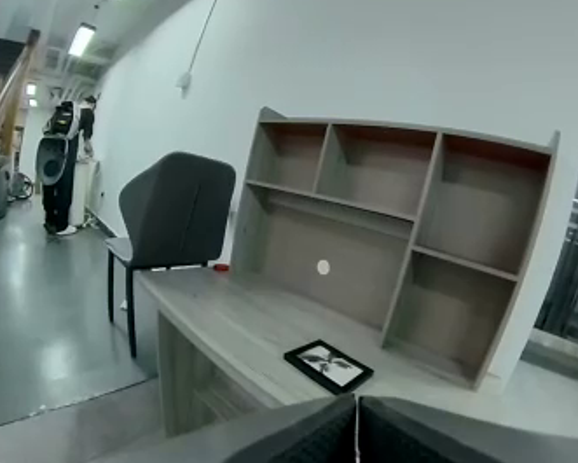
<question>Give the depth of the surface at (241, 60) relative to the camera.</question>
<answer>1241 mm</answer>
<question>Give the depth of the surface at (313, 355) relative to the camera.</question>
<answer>506 mm</answer>
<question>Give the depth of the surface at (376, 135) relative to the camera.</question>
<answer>695 mm</answer>
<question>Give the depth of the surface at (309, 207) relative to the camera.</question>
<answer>896 mm</answer>
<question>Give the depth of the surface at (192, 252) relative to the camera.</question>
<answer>1050 mm</answer>
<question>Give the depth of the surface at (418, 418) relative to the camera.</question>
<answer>67 mm</answer>
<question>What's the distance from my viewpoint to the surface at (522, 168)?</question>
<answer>478 mm</answer>
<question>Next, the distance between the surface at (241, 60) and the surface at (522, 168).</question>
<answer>1300 mm</answer>
